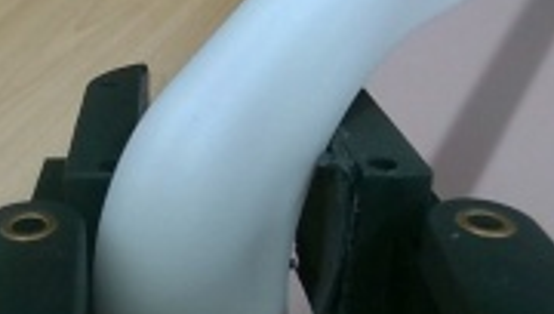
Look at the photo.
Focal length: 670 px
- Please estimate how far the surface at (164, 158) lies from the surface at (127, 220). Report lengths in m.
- Somewhere around 0.009 m.
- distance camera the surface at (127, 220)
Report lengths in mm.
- Roughly 79 mm.
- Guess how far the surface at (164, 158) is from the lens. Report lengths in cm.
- Maybe 7.9 cm.
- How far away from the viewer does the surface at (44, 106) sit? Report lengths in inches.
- Its depth is about 14.0 in.
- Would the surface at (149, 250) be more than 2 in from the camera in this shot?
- Yes
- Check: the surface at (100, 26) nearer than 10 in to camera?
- No
